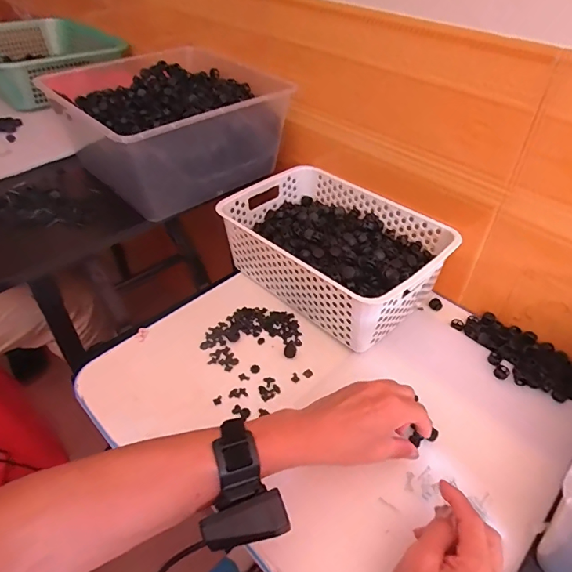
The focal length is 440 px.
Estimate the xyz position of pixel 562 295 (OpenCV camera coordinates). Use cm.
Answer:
(35.2, 1.1, 55.7)

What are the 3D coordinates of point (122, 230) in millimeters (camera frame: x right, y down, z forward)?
(-241, -82, 646)

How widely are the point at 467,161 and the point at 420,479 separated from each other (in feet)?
1.331

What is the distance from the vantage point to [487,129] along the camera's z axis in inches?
21.15

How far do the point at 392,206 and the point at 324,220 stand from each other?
11.1cm

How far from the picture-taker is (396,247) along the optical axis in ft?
2.138

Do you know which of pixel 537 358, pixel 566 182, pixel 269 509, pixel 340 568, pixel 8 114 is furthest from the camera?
pixel 8 114

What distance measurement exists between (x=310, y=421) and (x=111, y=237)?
39.3cm

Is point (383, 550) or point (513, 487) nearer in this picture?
point (383, 550)

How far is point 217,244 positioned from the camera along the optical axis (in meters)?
1.164

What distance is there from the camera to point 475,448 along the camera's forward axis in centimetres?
49.4

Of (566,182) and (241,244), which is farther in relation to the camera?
(241,244)

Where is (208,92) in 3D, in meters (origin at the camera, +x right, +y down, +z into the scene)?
(-0.135, -0.335, 0.756)

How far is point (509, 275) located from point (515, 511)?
0.955 ft

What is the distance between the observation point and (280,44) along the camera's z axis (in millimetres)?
680

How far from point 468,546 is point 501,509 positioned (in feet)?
0.392

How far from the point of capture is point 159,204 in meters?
0.685

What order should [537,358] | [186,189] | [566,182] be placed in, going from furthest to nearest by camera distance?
[186,189] > [537,358] > [566,182]

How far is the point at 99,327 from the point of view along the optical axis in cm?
98.5

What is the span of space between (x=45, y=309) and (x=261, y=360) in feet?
1.048

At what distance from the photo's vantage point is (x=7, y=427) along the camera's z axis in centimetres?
98.1

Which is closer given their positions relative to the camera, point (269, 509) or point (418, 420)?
point (269, 509)

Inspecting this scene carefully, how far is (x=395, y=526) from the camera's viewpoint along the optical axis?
1.407 feet
